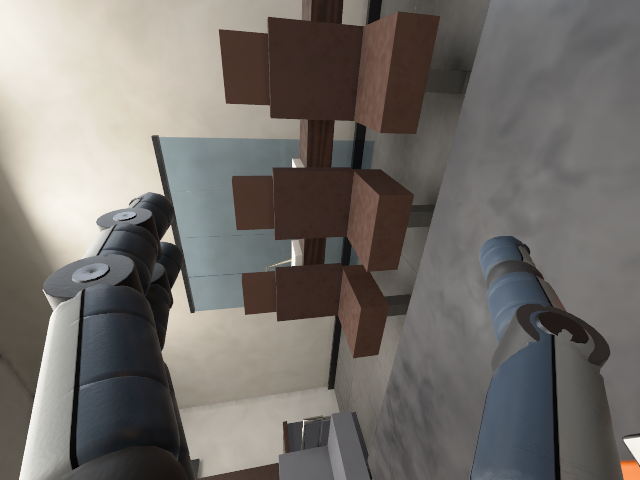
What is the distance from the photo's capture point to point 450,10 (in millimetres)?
1514

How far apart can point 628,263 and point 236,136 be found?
2.819m

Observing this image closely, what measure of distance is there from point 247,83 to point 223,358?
11.886ft

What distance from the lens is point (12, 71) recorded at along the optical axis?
212.0 cm

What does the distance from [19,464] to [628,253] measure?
5.653 meters

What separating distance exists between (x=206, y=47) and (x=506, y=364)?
9.352ft

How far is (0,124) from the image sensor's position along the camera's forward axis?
7.408 feet

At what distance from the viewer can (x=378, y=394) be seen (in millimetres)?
2797

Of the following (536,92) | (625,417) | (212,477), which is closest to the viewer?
(625,417)

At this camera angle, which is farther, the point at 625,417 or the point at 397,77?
the point at 397,77

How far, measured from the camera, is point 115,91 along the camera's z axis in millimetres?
2297

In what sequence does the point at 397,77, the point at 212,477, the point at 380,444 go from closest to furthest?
the point at 380,444 → the point at 397,77 → the point at 212,477

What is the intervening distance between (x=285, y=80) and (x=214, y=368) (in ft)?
12.773

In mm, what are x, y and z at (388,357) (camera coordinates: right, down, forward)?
(598, 1027, 2520)

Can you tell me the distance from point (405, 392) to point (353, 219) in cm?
140.8

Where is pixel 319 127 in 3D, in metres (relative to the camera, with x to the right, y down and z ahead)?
(-0.003, -0.699, 1.792)

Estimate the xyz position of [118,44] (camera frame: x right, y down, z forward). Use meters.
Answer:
(-1.510, -1.465, 2.161)

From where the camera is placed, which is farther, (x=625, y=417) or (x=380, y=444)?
(x=380, y=444)

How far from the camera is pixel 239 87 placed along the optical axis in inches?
58.79

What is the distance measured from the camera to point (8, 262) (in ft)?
9.145

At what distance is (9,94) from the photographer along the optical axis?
2.181 metres

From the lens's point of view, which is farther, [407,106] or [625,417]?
[407,106]

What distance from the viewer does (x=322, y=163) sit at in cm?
190.8
